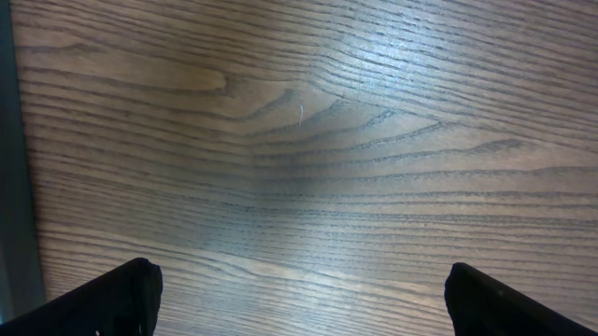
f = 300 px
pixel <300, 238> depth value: 21.0cm
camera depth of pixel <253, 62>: 17.3cm
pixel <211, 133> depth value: 18.6cm
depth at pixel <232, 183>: 19.7cm
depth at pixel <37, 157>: 19.0cm
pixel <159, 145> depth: 18.8cm
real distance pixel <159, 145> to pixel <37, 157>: 7.9cm
